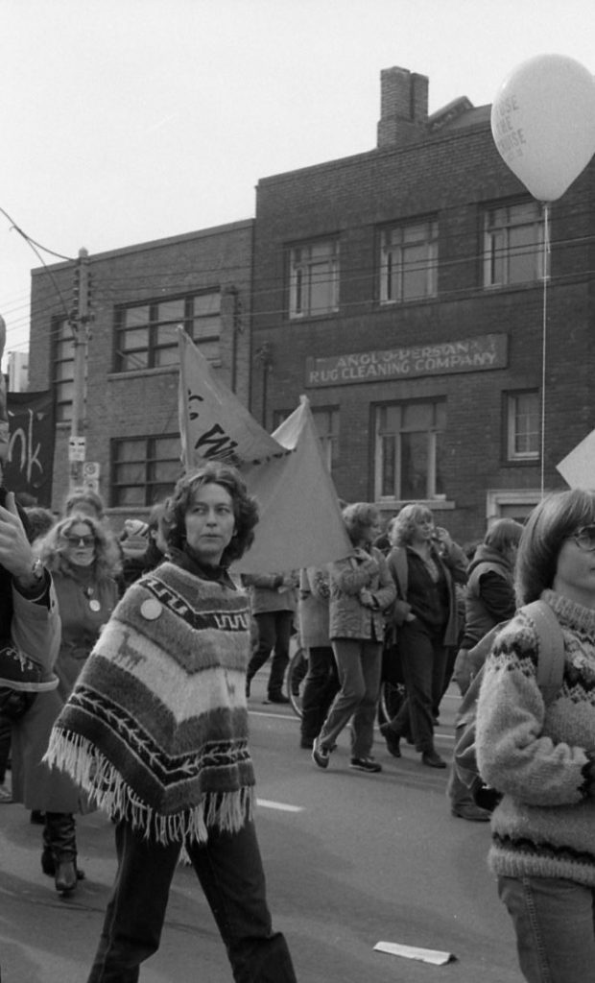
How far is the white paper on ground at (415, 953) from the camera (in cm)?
484.8
